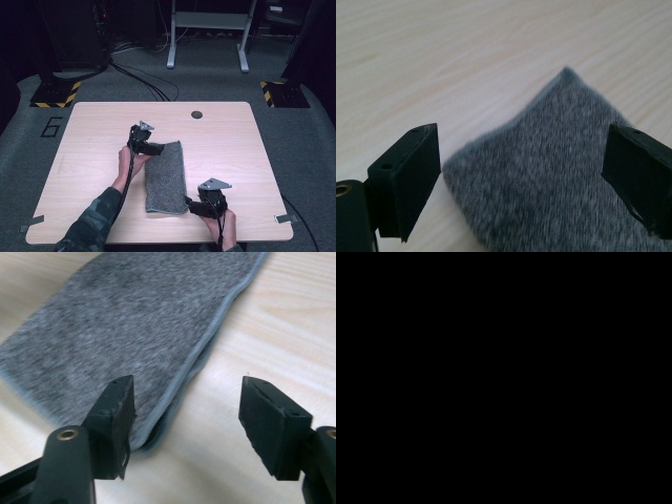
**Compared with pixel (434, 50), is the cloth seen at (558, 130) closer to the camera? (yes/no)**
yes

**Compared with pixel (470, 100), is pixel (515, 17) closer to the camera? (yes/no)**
no

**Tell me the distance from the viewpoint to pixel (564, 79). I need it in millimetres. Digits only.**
208

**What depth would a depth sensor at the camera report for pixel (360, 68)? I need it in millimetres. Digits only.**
209

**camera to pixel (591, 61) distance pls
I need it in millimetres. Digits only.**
221

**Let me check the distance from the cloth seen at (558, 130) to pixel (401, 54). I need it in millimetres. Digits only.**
165

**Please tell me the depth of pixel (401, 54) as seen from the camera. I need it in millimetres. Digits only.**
219

